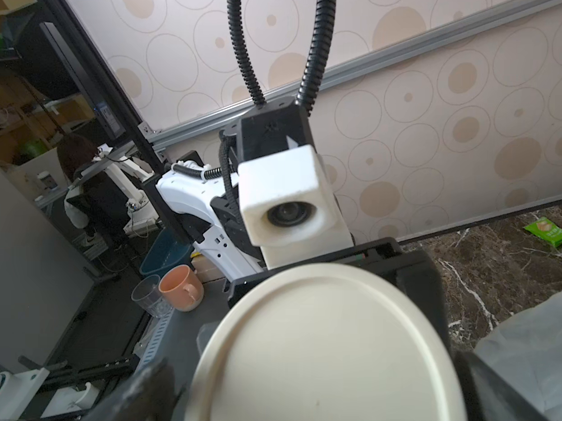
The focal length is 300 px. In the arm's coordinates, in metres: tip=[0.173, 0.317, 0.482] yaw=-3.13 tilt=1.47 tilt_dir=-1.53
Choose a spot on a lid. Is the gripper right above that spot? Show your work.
Lid: pixel (327, 375)
Spot straight below the gripper: (314, 371)
Error right in the image ≈ 0.007 m
Error up in the image ≈ -0.007 m
Image right, in the arm's axes = (cos(yaw), sin(yaw)) = (cos(-3.13), sin(-3.13)) = (-1.000, -0.012)
Image up, in the arm's axes = (-sin(yaw), cos(yaw)) = (0.012, -1.000)
Move = error right × image right + error up × image up = 0.007 × (-1.000, -0.012) + (-0.007) × (0.012, -1.000) = (-0.007, 0.007) m
Target = tip + move = (0.173, 0.317) + (-0.007, 0.007) = (0.166, 0.324) m
Distance to move = √((-0.007)² + 0.007²) = 0.010 m
Lined up (within 0.02 m)? 0.010 < 0.02, so yes
